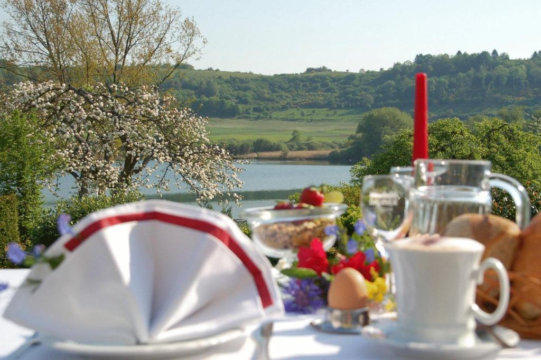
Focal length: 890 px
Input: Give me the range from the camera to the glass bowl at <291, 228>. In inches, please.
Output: About 45.2 inches.
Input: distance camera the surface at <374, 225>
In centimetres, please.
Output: About 111.7 centimetres.
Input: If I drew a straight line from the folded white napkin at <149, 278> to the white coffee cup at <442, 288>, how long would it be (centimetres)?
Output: About 29.5 centimetres.
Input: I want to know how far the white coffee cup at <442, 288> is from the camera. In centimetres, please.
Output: About 87.7 centimetres.
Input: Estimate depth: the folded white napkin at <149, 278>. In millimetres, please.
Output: About 913 millimetres.
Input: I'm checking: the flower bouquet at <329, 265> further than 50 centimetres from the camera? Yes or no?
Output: Yes.
